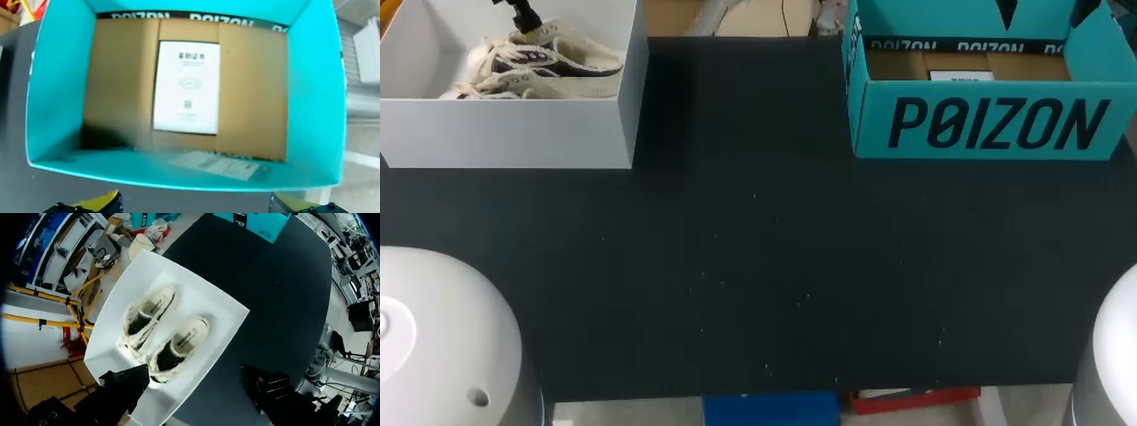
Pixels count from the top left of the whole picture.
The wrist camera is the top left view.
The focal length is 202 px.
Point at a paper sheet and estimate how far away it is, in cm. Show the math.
Pixel: (189, 86)
Endpoints: (184, 133), (190, 42)
Span in pixels = √((190 - 184)² + (133 - 42)²) = 91 px
Real span ≈ 16.4 cm
Depth = focal length × real span / span in pixels = 202 × 16.4 / 91 = 36.4 cm
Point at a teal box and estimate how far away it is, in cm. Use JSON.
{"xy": [50, 91], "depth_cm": 23.4}
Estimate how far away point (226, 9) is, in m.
0.30
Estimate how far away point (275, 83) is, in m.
0.34
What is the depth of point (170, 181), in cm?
20.2
